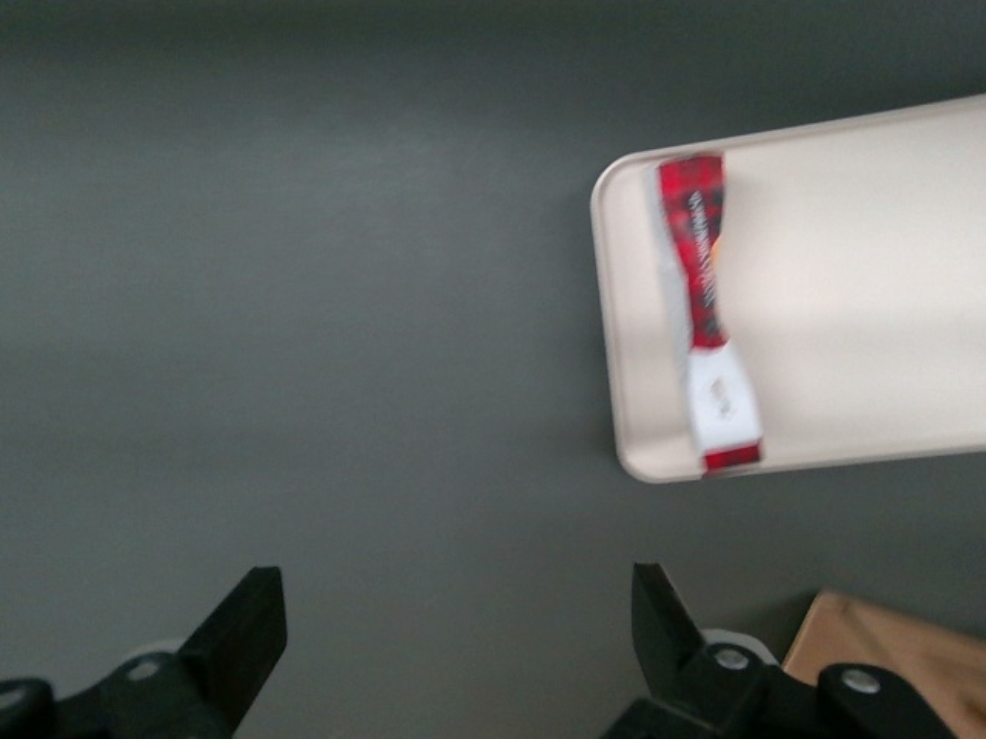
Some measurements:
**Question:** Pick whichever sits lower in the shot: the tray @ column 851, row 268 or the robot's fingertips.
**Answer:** the robot's fingertips

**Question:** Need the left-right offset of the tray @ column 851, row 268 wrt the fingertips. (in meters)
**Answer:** right by 0.292 meters

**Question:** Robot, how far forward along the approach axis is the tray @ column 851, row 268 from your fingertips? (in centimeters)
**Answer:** approximately 32.0 centimeters

